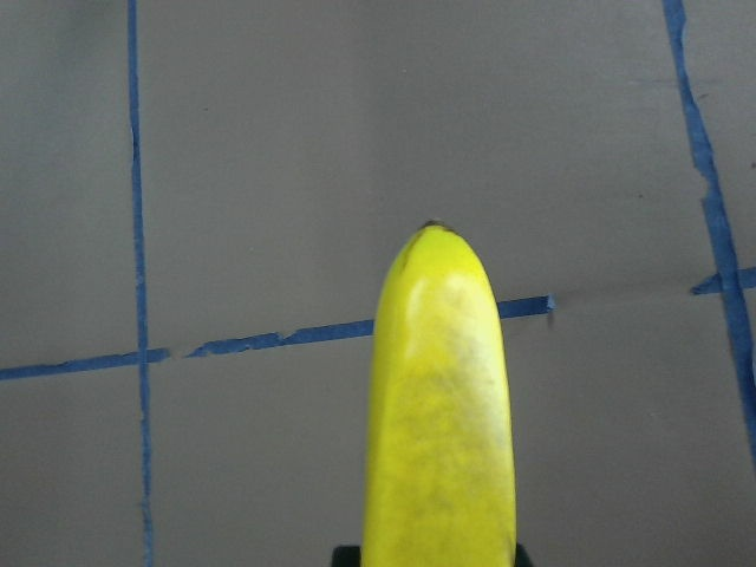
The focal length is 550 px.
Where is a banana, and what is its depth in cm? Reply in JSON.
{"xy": [440, 487], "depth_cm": 12.7}
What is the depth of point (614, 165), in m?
0.307
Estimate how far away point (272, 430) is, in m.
0.374
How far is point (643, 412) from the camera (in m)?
0.288
